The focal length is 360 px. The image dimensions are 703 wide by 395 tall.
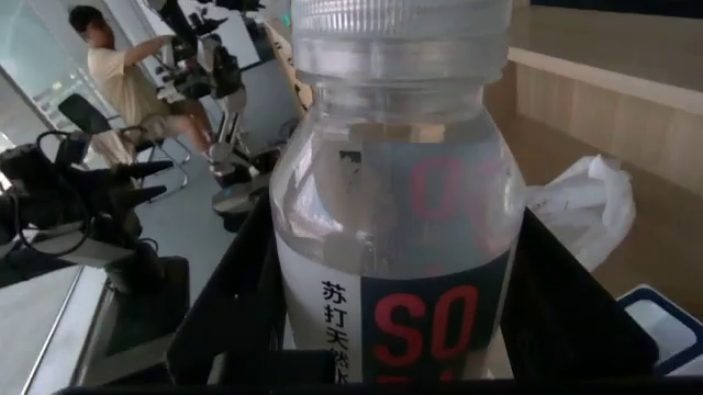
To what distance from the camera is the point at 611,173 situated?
0.579m

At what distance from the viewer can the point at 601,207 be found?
1.928ft

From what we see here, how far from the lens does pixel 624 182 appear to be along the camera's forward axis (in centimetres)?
57.4

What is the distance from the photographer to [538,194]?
56.8 centimetres

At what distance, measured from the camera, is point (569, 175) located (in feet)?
1.876
